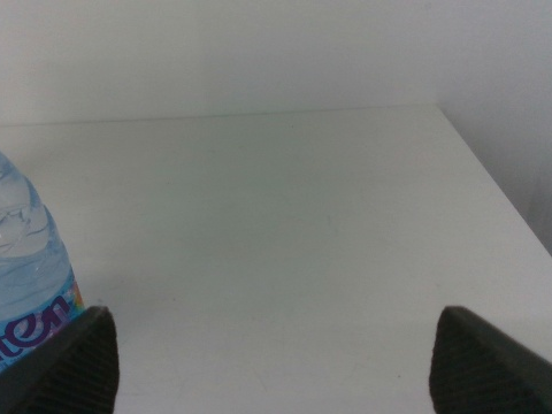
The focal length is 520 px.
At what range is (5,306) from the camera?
0.25 m

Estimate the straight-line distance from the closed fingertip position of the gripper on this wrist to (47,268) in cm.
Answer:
18.5

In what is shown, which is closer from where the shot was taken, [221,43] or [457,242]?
[457,242]

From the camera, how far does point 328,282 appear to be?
0.37 m

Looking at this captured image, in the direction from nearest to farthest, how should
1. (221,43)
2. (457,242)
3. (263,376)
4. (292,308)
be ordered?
(263,376) < (292,308) < (457,242) < (221,43)

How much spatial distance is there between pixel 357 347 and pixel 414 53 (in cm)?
39.1

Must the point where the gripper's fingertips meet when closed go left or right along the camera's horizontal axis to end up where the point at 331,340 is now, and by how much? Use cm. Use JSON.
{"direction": "right", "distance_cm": 3.5}

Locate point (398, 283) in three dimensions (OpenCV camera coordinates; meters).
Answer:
(0.084, 0.053, 0.366)

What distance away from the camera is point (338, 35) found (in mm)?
577

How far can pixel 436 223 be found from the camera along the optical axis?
42.8 centimetres

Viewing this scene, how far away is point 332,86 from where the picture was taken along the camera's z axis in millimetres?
610

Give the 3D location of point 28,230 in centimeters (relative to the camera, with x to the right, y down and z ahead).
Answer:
(-12.2, 1.2, 25.0)

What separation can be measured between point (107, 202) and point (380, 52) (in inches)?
13.45

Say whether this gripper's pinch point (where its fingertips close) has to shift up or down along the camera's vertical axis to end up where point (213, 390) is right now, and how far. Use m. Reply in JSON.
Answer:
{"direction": "down", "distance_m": 0.071}

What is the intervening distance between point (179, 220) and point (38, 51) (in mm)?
293

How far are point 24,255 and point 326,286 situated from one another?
0.20 m

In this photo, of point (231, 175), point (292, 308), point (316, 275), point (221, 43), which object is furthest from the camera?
point (221, 43)

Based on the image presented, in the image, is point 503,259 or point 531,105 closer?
point 503,259

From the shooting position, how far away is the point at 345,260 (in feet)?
1.27

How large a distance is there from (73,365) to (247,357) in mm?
229

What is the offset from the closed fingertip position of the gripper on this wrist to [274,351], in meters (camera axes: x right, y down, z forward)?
(0.000, 0.055, 0.196)

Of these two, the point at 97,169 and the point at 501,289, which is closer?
the point at 501,289

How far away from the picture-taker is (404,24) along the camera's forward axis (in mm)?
576

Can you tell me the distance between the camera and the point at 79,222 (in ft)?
1.43

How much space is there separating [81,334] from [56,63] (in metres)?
0.56

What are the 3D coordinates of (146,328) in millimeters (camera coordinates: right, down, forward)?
(-84, 78, 331)

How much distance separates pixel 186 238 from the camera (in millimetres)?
414
